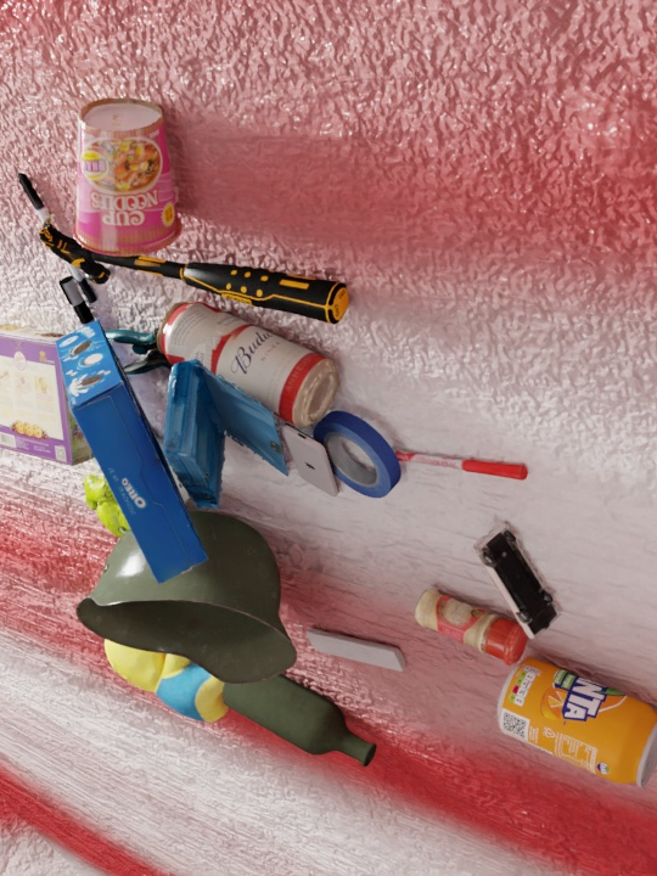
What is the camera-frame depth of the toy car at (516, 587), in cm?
102.4
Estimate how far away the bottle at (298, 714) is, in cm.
142.2
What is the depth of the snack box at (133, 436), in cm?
109.6
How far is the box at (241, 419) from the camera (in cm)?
106.2
